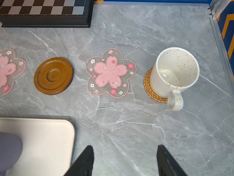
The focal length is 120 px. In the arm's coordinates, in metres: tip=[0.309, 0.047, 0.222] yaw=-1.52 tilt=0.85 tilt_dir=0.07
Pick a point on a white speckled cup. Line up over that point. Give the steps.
White speckled cup: at (175, 73)
Spot straight below the gripper: (126, 140)
Error right in the picture ≈ 0.140 m
Error up in the picture ≈ 0.157 m
Picture right, in the arm's axes = (cos(yaw), sin(yaw)) = (cos(-1.52), sin(-1.52)) = (0.051, -0.999)
Picture up, in the arm's axes = (-sin(yaw), cos(yaw)) = (0.999, 0.051)
Move = error right × picture right + error up × picture up = 0.140 × (0.051, -0.999) + 0.157 × (0.999, 0.051) = (0.164, -0.132) m
New position = tip + move = (0.309, 0.047) + (0.164, -0.132) = (0.473, -0.085) m
Length of the move = √(0.164² + (-0.132)²) = 0.211 m
Lined up before moving (within 0.02 m)? 0.211 ≥ 0.02, so no
